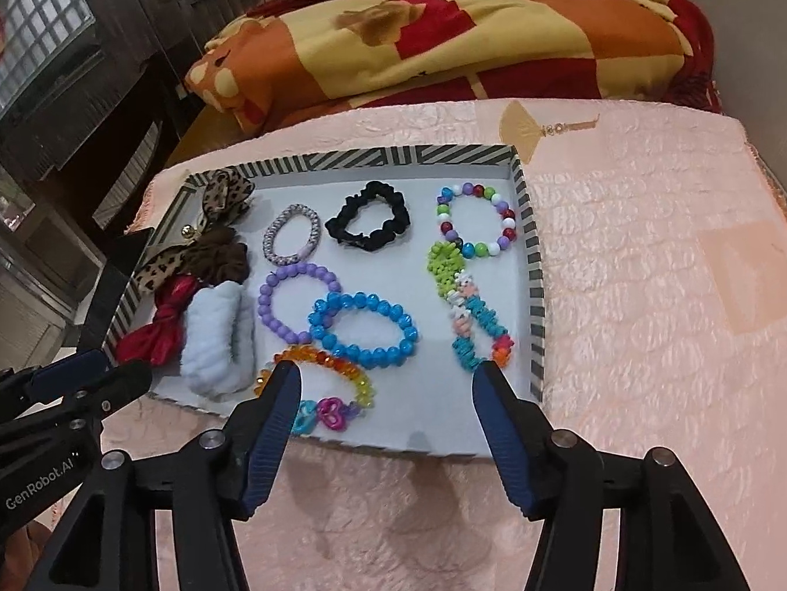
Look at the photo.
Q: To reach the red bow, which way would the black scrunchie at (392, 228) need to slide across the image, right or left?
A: left
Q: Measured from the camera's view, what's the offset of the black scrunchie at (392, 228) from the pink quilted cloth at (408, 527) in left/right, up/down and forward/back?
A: left 1 cm / up 17 cm / forward 9 cm
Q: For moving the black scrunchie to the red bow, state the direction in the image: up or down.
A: down
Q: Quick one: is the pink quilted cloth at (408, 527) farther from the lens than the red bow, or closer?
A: closer
